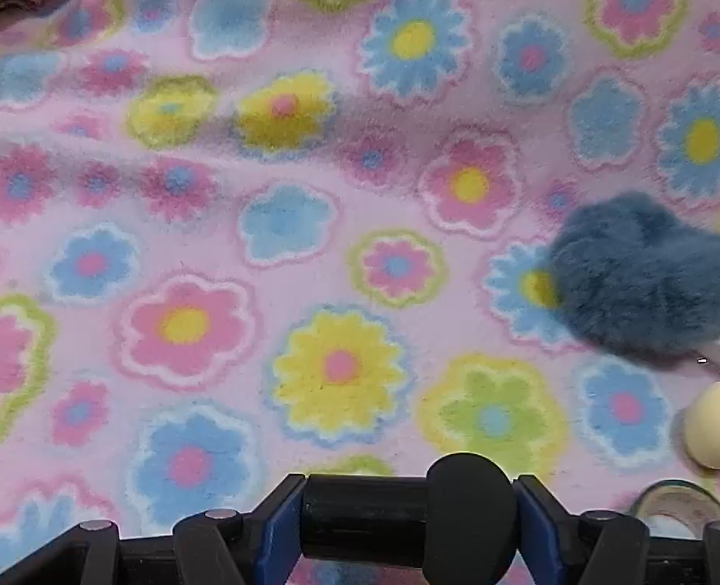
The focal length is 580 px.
Prompt: Say how far the flowered pink blanket at 181,236 is from the black mushroom-shaped sponge applicator at 410,533. Answer in millimeters. Use a full sentence.
Response: As the crow flies, the flowered pink blanket at 181,236 to the black mushroom-shaped sponge applicator at 410,533 is 200 mm.

Prompt: Give the depth of the green tape roll at 674,505 relative to the camera. Answer in millimeters. Use a full sentence.
Response: By my estimate, the green tape roll at 674,505 is 180 mm from the camera.

Prompt: Range to the flowered pink blanket at 181,236 (millimeters)? Use a full sentence.
Response: The range from the camera to the flowered pink blanket at 181,236 is 277 mm.

Prompt: If I'm looking through this camera, how far away is the black mushroom-shaped sponge applicator at 410,533 (millimeters)? Use a full sentence.
Response: The distance between the lens and the black mushroom-shaped sponge applicator at 410,533 is 127 mm.

Prompt: Between the green tape roll at 674,505 and point 333,108, what's the distance (millimeters)? Use a full sentence.
Response: The distance separating the green tape roll at 674,505 and point 333,108 is roughly 262 mm.

